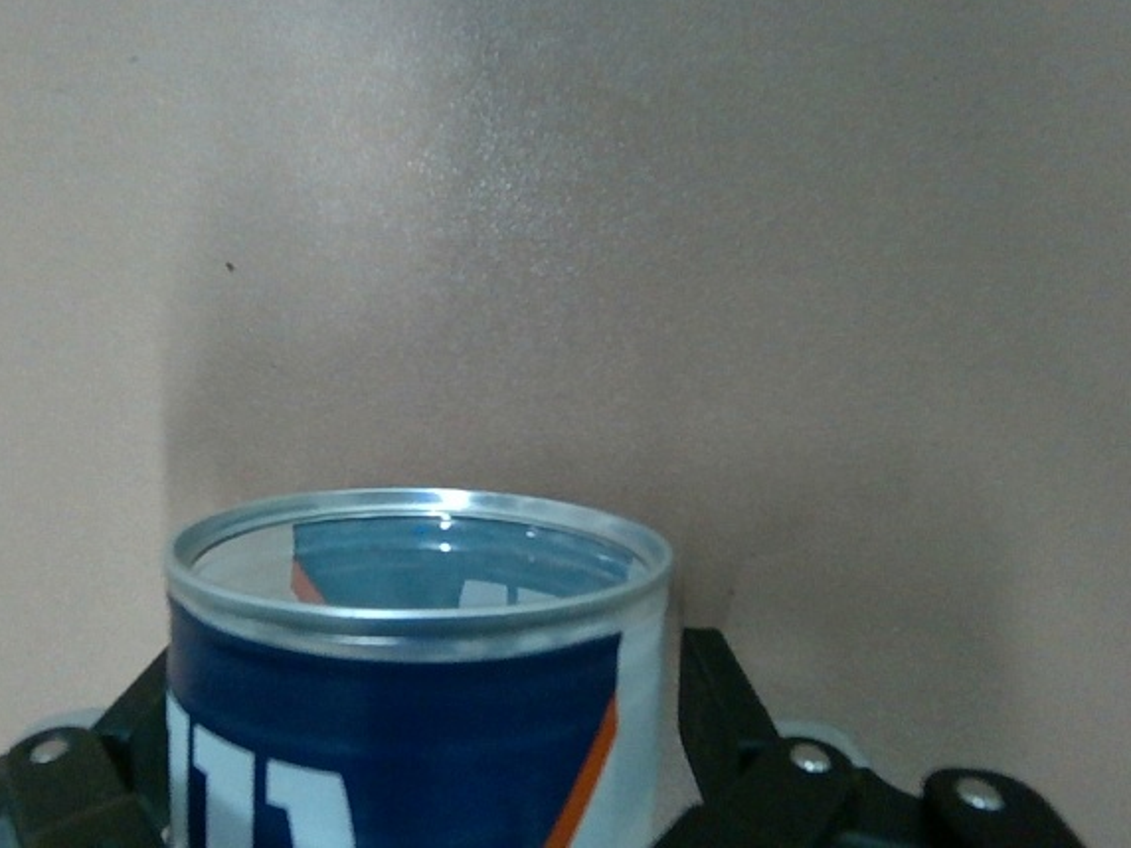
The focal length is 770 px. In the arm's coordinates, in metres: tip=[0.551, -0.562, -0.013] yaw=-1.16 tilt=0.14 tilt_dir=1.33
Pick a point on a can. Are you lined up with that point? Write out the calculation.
Can: at (412, 669)
Where the gripper would land: (456, 671)
Error right in the picture ≈ 0.010 m (measured parallel to the ground, though from here the point appears left of the landing spot)
Error up in the picture ≈ 0.031 m
Picture right, in the arm's axes = (cos(yaw), sin(yaw)) = (cos(-1.16), sin(-1.16)) = (0.399, -0.917)
Picture up, in the arm's axes = (-sin(yaw), cos(yaw)) = (0.917, 0.399)
Move = error right * picture right + error up * picture up = 0.010 * (0.399, -0.917) + 0.031 * (0.917, 0.399) = (0.032, 0.003) m
Goal = tip + move = (0.551, -0.562) + (0.032, 0.003) = (0.583, -0.559) m
Length of the move = sqrt(0.032^2 + 0.003^2) = 0.032 m
Lined up (within 0.02 m)? 0.032 >= 0.02, so no
